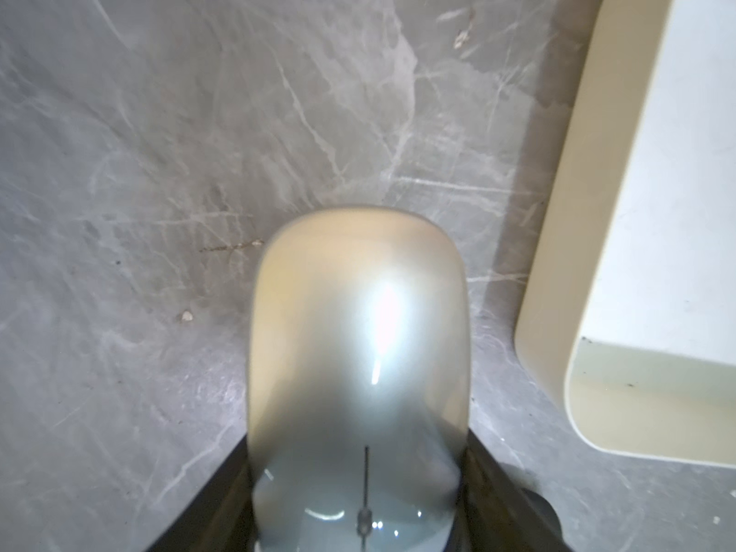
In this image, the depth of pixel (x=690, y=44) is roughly 136 mm.
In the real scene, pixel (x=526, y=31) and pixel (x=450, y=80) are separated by 37 mm, point to point.
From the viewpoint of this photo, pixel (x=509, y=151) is 134 mm away.
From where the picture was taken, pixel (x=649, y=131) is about 140 mm away.
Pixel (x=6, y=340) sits 116 mm from the camera.
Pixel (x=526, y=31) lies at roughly 127 mm from the camera.
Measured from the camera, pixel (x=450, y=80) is 126 mm away.
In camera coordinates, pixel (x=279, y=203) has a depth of 124 mm.
